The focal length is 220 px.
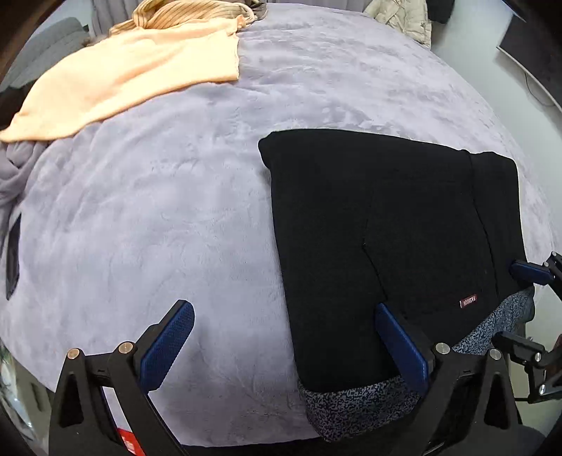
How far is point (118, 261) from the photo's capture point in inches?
5.60

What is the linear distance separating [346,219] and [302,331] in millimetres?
79

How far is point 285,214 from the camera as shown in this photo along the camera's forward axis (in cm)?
15.0

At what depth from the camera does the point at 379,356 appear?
0.105 meters

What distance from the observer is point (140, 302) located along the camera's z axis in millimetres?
132

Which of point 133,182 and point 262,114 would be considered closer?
point 133,182

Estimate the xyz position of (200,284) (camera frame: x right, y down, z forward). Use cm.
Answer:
(-5.7, 3.1, 14.0)

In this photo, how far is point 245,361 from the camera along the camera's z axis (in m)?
0.122

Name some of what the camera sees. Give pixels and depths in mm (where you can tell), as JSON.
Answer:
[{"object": "striped garment", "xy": [189, 13]}, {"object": "lavender bed", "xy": [158, 218], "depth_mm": 160}, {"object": "orange shirt", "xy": [133, 77]}, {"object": "monitor", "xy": [527, 46]}, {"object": "black pants", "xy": [379, 228], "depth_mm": 143}]

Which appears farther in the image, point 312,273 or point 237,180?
point 237,180

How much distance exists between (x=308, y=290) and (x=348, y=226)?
51mm

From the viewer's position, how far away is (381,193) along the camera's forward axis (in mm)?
154

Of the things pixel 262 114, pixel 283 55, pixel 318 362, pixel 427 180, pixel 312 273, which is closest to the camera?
pixel 318 362

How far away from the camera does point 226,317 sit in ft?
0.434

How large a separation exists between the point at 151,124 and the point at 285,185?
8.28 inches

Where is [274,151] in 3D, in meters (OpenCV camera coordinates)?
(-0.006, -0.071, 0.166)

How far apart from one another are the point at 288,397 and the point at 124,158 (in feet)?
0.942

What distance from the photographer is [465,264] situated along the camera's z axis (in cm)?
13.4
